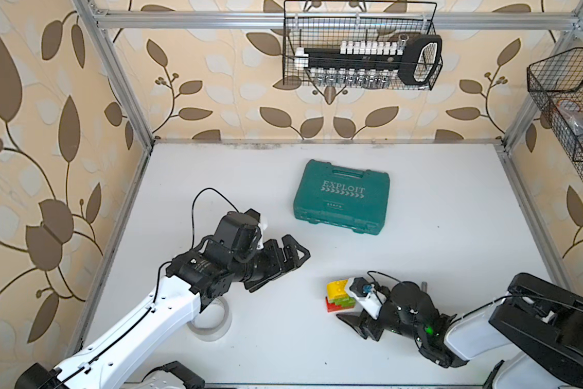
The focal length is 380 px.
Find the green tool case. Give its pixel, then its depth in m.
(357, 200), 1.032 m
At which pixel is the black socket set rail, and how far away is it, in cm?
(415, 58), 85.2 cm
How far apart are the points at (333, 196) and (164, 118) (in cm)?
59.8
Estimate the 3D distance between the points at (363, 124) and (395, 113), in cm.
10.9
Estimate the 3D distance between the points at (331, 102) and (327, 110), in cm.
2.9
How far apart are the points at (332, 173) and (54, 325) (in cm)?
76.0
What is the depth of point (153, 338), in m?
0.483
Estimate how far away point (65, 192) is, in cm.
86.6
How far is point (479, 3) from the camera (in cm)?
91.6
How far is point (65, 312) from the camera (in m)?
0.841
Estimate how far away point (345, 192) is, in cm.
103.6
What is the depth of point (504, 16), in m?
0.927
